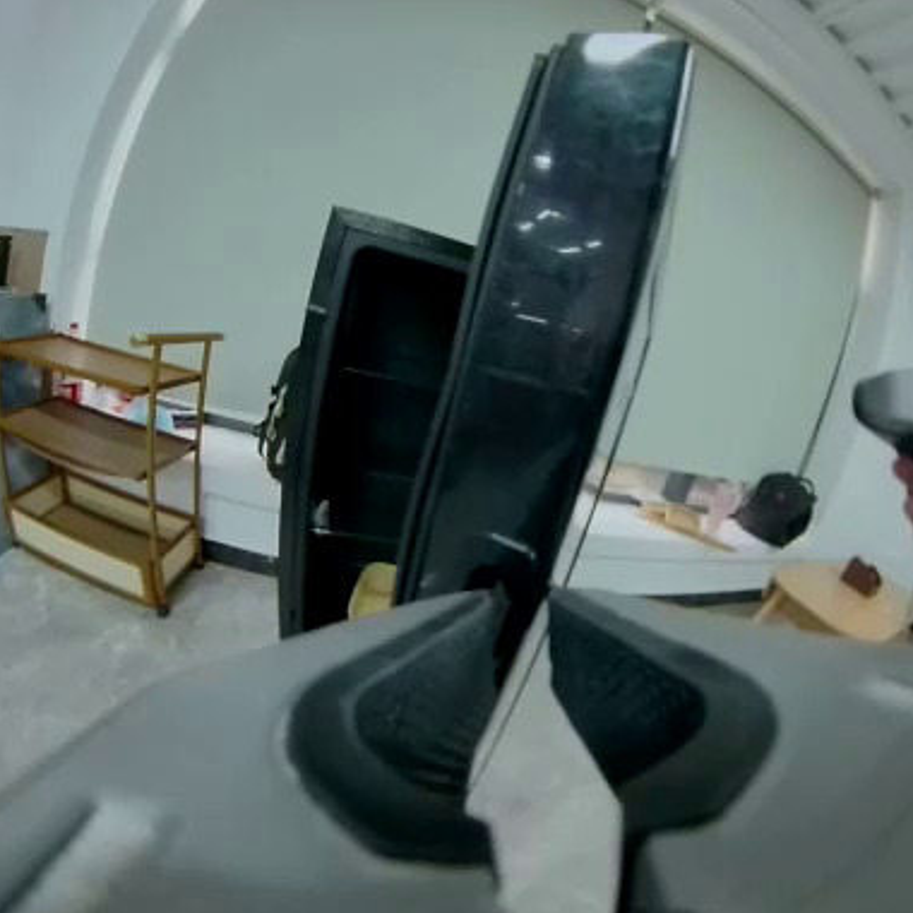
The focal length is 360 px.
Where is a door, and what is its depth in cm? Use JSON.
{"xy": [565, 311], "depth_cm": 9.3}
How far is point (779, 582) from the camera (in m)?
1.053
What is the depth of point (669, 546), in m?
1.339
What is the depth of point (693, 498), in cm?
165.3
